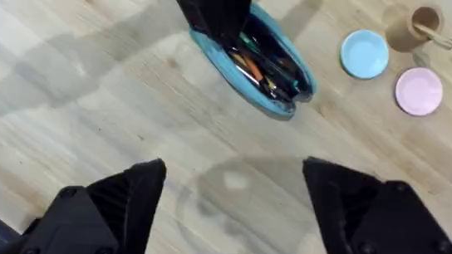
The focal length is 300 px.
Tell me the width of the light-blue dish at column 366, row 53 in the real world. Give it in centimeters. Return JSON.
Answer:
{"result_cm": 8.1}
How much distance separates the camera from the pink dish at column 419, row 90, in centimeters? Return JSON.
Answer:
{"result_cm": 50.6}
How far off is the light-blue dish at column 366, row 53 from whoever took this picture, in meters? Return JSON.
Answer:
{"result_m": 0.501}
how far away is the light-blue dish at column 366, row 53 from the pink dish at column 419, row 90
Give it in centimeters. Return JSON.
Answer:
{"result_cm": 10.9}
